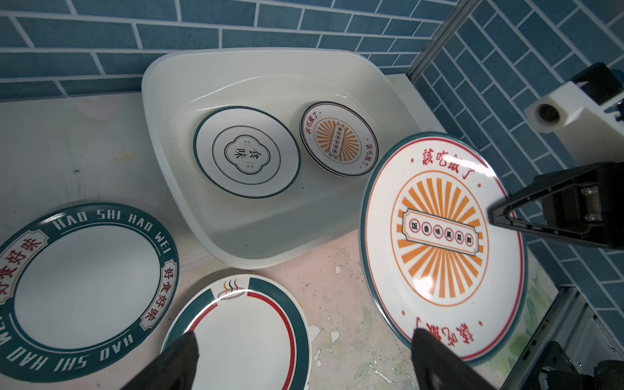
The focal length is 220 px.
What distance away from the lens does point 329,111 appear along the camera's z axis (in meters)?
0.487

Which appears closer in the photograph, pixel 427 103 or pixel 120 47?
pixel 120 47

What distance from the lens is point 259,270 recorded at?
0.333 meters

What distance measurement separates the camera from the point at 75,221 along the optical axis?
0.272m

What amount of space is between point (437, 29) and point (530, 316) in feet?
2.413

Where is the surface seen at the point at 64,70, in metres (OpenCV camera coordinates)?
(-0.358, -0.201, 0.330)

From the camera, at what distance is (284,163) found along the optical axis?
404 millimetres

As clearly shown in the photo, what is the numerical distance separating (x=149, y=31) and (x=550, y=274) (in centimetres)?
104.0

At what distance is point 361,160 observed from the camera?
18.18 inches

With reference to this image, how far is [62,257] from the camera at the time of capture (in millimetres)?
260

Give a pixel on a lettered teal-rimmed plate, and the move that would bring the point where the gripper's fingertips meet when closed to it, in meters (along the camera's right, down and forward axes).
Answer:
(85, 280), offset (-0.260, 0.024, 0.166)

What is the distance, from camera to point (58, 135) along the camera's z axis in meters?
0.312

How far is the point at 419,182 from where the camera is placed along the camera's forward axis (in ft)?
0.627

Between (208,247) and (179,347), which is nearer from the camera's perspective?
(179,347)

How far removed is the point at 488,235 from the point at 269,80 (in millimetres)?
414

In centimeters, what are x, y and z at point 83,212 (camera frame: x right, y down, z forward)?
(-27.7, -0.2, 27.5)

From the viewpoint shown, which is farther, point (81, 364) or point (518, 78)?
point (518, 78)

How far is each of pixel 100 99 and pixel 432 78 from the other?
2.840 ft
